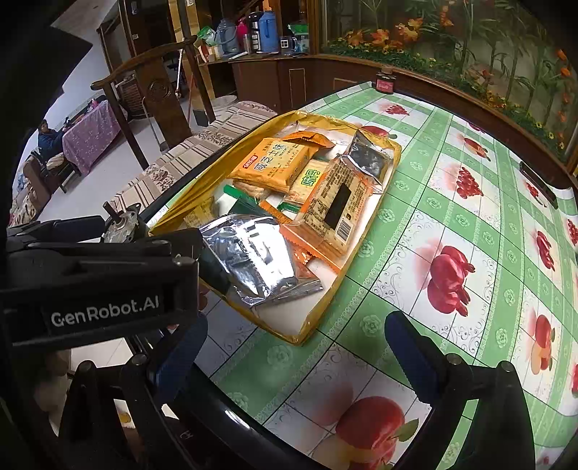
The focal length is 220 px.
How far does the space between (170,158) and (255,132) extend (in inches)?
23.02

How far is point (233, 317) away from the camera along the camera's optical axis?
0.628 ft

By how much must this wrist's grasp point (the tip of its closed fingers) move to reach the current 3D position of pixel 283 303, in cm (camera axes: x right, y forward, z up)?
(-1.1, 6.4, -1.2)

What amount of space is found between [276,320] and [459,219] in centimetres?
26.4

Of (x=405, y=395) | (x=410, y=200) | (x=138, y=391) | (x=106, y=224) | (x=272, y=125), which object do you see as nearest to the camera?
(x=138, y=391)

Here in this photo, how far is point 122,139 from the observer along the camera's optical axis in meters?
2.314

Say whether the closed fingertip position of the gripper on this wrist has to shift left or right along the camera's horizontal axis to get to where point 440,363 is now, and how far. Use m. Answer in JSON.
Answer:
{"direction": "right", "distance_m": 0.056}

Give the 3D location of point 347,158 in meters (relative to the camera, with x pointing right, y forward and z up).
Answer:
(0.064, 0.249, 0.110)

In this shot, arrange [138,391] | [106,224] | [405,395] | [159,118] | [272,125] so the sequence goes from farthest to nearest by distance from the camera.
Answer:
[159,118] > [272,125] > [106,224] > [405,395] > [138,391]

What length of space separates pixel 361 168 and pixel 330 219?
98 mm

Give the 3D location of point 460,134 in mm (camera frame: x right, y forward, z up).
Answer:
(406, 377, 281)

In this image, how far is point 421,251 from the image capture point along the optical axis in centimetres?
21.7

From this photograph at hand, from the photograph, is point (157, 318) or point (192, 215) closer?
point (157, 318)

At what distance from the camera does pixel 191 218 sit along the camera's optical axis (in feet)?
0.733

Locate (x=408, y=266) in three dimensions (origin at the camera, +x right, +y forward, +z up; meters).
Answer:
(0.117, 0.208, -0.019)

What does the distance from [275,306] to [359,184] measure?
6.37 inches

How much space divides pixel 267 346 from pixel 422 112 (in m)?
0.622

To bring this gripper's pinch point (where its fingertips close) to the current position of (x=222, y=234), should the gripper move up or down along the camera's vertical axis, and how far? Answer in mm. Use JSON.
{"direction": "up", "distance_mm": 49}

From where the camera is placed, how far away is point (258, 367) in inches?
6.56

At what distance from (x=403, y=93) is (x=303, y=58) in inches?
36.75

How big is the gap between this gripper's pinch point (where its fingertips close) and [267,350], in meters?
0.072

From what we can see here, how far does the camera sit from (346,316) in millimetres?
187

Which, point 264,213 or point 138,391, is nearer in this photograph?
point 138,391

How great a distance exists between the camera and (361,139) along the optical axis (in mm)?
277

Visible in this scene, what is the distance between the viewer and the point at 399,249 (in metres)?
0.220

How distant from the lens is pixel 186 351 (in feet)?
0.266

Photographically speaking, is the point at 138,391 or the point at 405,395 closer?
the point at 138,391
